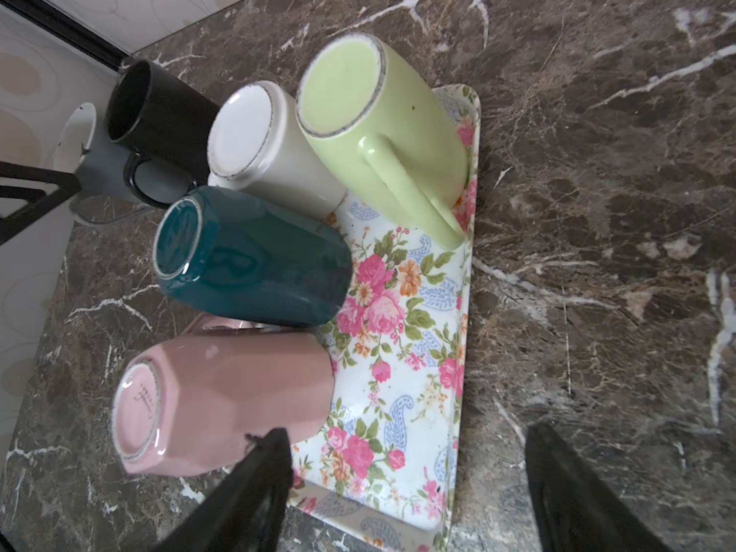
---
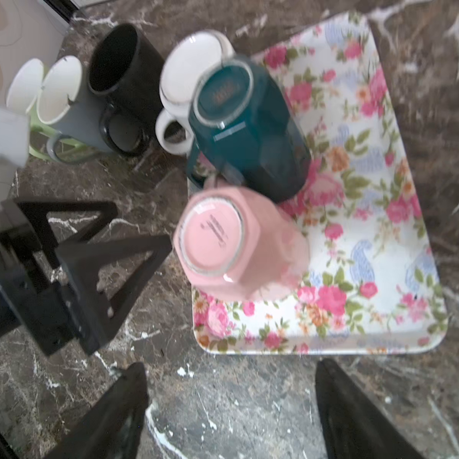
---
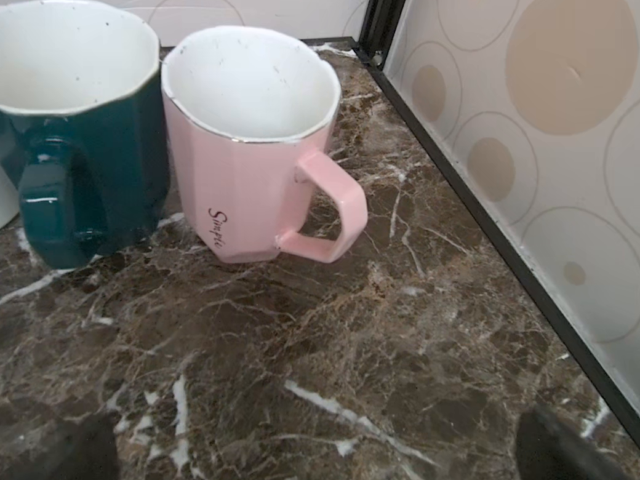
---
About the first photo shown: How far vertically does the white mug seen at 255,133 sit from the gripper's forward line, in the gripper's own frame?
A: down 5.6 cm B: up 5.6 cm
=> B
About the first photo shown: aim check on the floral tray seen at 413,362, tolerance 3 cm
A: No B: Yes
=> A
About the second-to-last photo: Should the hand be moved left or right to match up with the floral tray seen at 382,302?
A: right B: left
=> A
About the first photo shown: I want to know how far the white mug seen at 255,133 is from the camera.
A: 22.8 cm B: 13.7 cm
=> A
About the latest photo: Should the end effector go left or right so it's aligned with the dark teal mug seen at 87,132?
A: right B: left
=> B
